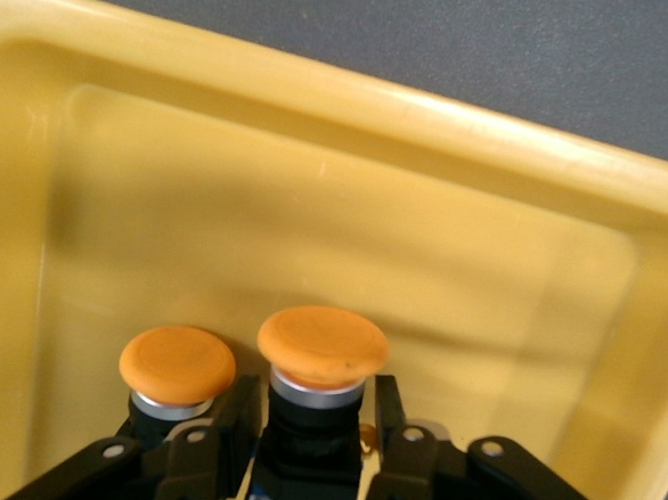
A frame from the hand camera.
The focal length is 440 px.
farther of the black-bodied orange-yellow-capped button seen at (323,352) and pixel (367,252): Pixel (367,252)
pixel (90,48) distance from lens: 12.9 centimeters
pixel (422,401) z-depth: 18.0 centimeters
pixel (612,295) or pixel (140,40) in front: Pixel (140,40)
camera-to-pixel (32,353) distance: 17.7 centimeters
